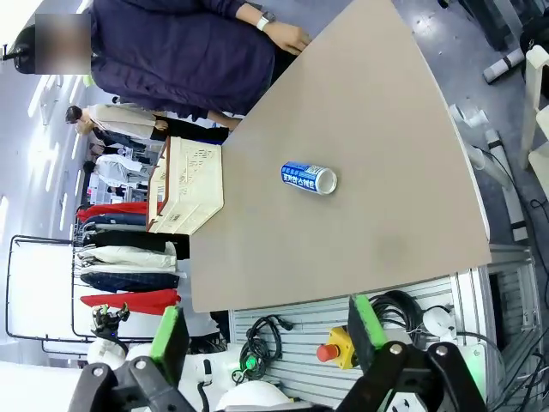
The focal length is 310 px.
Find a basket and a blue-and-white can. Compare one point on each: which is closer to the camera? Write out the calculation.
Basket: pixel (185, 182), depth ≈ 100.5 cm
Blue-and-white can: pixel (317, 179), depth ≈ 56.5 cm
Comparison: 56.5 < 100.5
Answer: blue-and-white can
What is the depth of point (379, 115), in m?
0.507
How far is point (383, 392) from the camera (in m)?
0.076
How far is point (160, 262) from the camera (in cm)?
209.8
